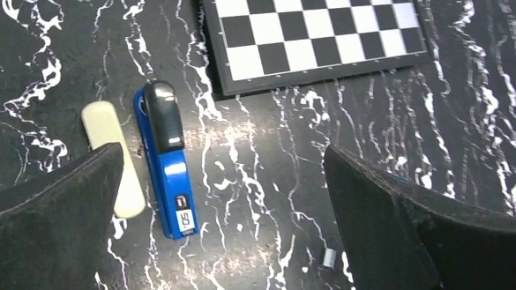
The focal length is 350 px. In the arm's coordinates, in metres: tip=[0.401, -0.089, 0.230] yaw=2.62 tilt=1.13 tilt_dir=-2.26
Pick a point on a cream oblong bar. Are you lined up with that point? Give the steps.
Cream oblong bar: pixel (99, 116)
Going straight down, the gripper lands at: (160, 170)
Gap right in the picture ≈ -0.054 m
Gap up in the picture ≈ 0.044 m
Picture right, in the arm's axes = (cos(yaw), sin(yaw)) = (cos(2.62), sin(2.62)) = (-0.867, 0.498)
Picture up, in the arm's axes = (-sin(yaw), cos(yaw)) = (-0.498, -0.867)
Move = gap right × picture right + gap up × picture up = -0.054 × (-0.867, 0.498) + 0.044 × (-0.498, -0.867) = (0.025, -0.065) m
Goal = tip + move = (0.401, -0.089) + (0.025, -0.065) = (0.426, -0.154) m
Length of the move = √(0.025² + (-0.065)²) = 0.070 m
Lined up (within 0.02 m)? 0.070 ≥ 0.02, so no
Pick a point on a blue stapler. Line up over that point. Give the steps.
Blue stapler: pixel (156, 107)
Going straight down, the gripper lands at: (160, 170)
Gap right in the picture ≈ -0.008 m
Gap up in the picture ≈ 0.053 m
Picture right, in the arm's axes = (cos(yaw), sin(yaw)) = (cos(2.62), sin(2.62)) = (-0.867, 0.498)
Picture up, in the arm's axes = (-sin(yaw), cos(yaw)) = (-0.498, -0.867)
Move = gap right × picture right + gap up × picture up = -0.008 × (-0.867, 0.498) + 0.053 × (-0.498, -0.867) = (-0.019, -0.050) m
Goal = tip + move = (0.401, -0.089) + (-0.019, -0.050) = (0.382, -0.139) m
Length of the move = √((-0.019)² + (-0.050)²) = 0.053 m
Lined up already (within 0.02 m)? 0.053 ≥ 0.02, so no
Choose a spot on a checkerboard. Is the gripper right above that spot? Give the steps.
Checkerboard: pixel (350, 23)
Going straight down, the gripper lands at: (160, 170)
Gap right in the picture ≈ 0.231 m
Gap up in the picture ≈ 0.188 m
Picture right, in the arm's axes = (cos(yaw), sin(yaw)) = (cos(2.62), sin(2.62)) = (-0.867, 0.498)
Picture up, in the arm's axes = (-sin(yaw), cos(yaw)) = (-0.498, -0.867)
Move = gap right × picture right + gap up × picture up = 0.231 × (-0.867, 0.498) + 0.188 × (-0.498, -0.867) = (-0.294, -0.048) m
Goal = tip + move = (0.401, -0.089) + (-0.294, -0.048) = (0.107, -0.137) m
Length of the move = √((-0.294)² + (-0.048)²) = 0.298 m
Lined up (within 0.02 m)? 0.298 ≥ 0.02, so no
